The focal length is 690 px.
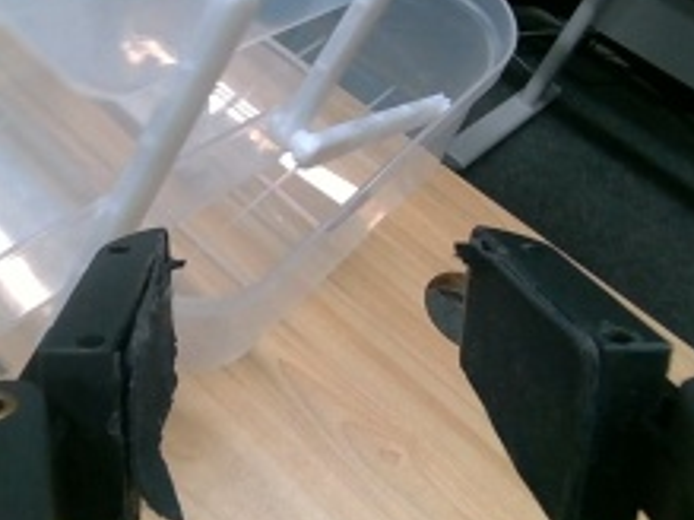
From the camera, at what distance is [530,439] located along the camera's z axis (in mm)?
87

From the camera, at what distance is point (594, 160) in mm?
1665

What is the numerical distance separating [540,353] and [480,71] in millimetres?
232

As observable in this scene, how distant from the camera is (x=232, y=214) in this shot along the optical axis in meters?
0.352

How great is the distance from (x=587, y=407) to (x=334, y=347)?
25.3 cm

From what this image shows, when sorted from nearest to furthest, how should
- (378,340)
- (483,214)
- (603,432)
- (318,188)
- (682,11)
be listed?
(603,432) < (378,340) < (318,188) < (483,214) < (682,11)

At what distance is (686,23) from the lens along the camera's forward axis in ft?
4.708

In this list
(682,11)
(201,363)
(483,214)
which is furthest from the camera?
(682,11)

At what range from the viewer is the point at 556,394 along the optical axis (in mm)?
82

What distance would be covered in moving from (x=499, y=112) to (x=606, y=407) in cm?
162.0

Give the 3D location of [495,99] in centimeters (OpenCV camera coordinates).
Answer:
(35.1, -38.5, 169.2)

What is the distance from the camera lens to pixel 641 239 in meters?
1.538

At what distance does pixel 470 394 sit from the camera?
33.5cm

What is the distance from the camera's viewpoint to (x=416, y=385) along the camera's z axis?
1.077 feet

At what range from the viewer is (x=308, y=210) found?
37.0cm

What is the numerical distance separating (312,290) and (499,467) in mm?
114

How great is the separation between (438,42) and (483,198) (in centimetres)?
13.6

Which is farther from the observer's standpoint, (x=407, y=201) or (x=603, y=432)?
(x=407, y=201)

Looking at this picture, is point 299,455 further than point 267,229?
No

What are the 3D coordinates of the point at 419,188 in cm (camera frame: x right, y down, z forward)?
(4.2, -4.2, 41.3)

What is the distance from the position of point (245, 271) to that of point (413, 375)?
0.093m

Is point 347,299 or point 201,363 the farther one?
point 347,299

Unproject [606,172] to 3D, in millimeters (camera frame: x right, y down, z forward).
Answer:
(587, -201, 1650)
